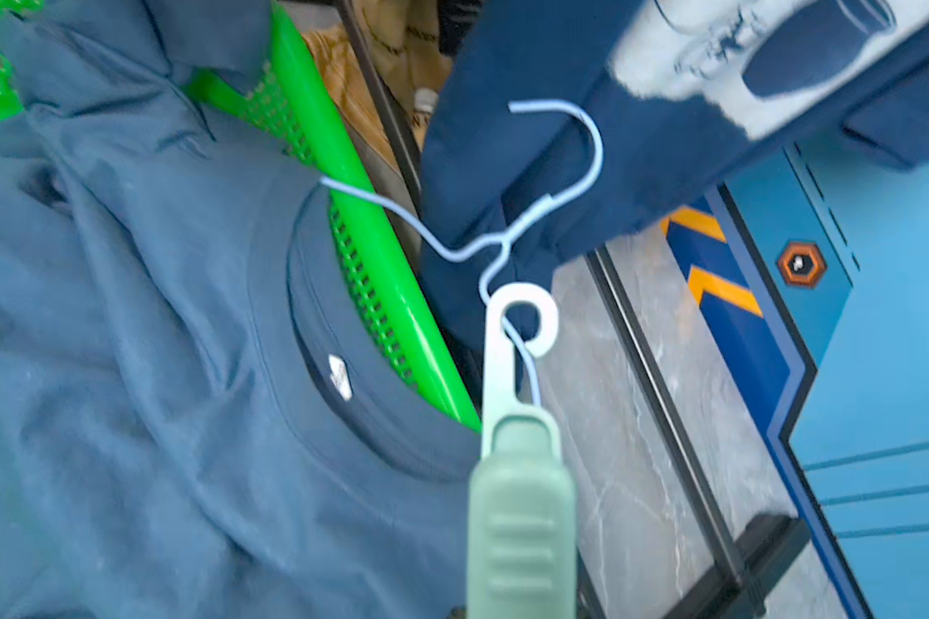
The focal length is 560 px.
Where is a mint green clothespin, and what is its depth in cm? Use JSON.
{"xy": [523, 487], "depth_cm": 7.0}
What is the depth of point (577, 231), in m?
0.46
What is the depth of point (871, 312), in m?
0.52
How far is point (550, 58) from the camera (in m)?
0.25
